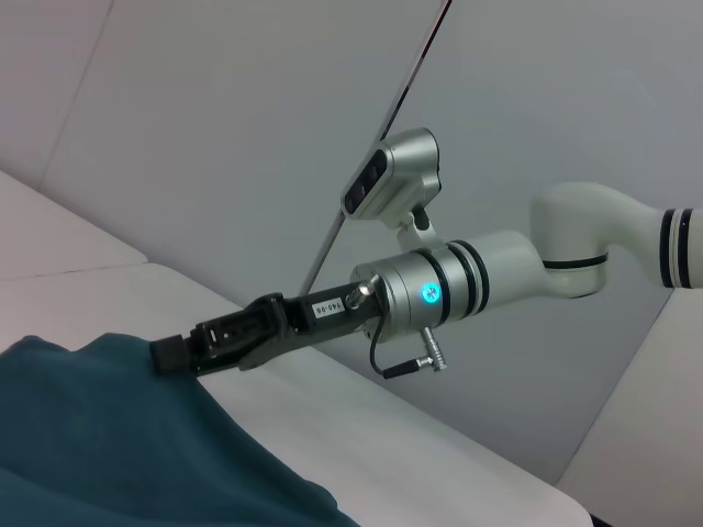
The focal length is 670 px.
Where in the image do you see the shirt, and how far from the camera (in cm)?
[100,440], 39.6 cm

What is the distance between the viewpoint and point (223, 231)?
841 mm

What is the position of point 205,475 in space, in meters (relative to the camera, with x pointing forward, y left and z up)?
(0.408, 0.084, -0.126)

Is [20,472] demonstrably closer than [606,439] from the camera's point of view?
Yes

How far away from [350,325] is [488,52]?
0.411 m

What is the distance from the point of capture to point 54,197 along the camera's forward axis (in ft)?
2.907

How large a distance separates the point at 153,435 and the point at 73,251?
0.391 m

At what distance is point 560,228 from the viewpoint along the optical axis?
522 mm

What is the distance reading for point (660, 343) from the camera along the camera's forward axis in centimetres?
73.7

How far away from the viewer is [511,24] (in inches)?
28.70

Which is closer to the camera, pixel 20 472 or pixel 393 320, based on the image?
pixel 20 472

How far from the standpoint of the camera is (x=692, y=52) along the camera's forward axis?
27.17 inches

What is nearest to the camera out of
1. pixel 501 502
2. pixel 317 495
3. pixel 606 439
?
pixel 317 495

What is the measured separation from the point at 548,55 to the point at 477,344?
0.329m

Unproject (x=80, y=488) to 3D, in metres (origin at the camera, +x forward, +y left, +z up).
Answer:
(0.371, 0.145, -0.121)

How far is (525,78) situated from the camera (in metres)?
0.732

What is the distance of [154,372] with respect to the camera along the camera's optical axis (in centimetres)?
43.9

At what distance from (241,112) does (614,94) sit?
0.424 m
